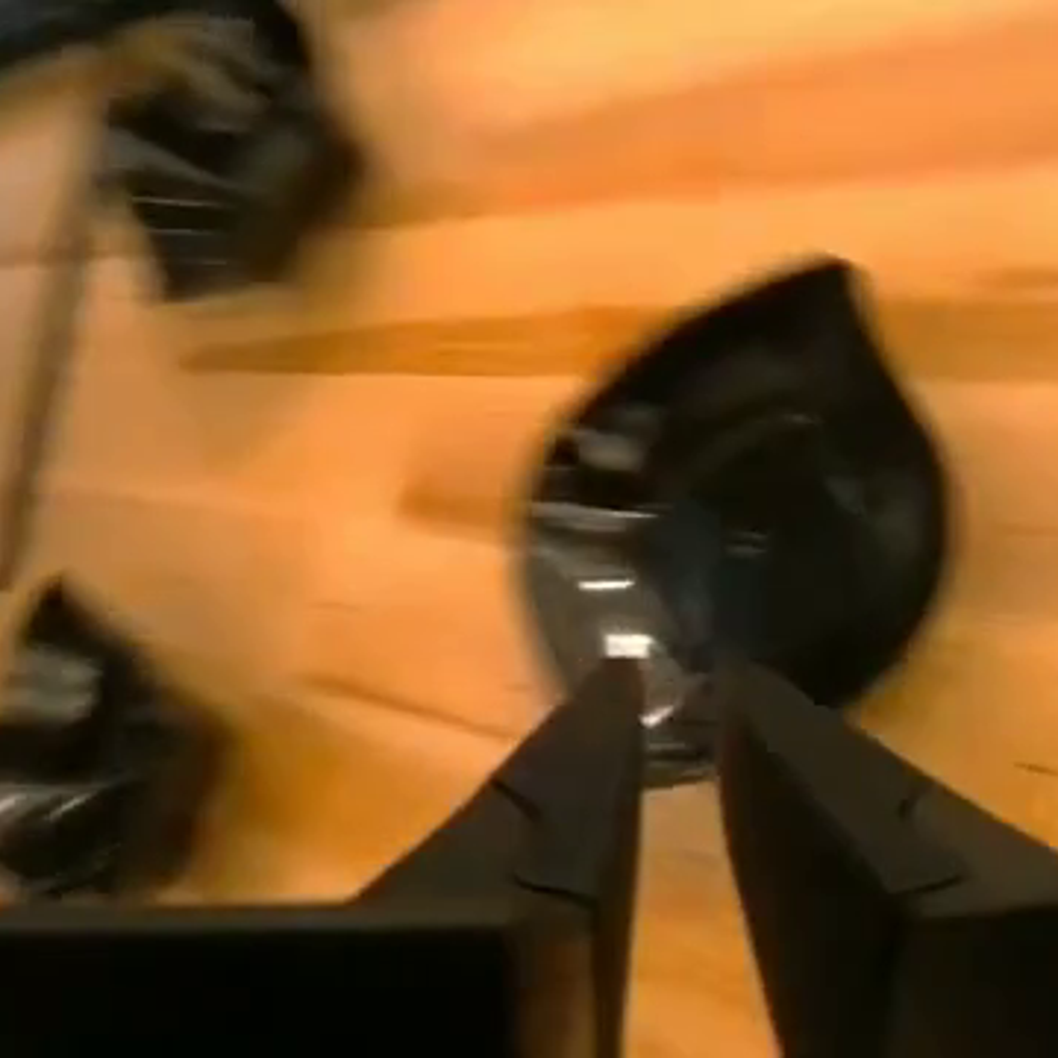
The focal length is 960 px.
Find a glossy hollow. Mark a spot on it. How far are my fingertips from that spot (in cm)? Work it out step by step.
Where the fingertips would meet: pixel (689, 694), depth ~ 10.9 cm
Glossy hollow: pixel (733, 539), depth ~ 16.7 cm
Forward = object depth - fingertip depth = 16.7 - 10.9 = 5.8 cm
Right of the fingertips ~ 1.3 cm
Down from the fingertips ~ -1.7 cm
Straight-line distance = sqrt(forward**2 + right**2 + down**2) = sqrt(5.8**2 + 1.3**2 + (-1.7)**2) = 6.2 cm
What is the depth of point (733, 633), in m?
0.16
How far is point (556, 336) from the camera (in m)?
0.23
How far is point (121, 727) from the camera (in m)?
0.27
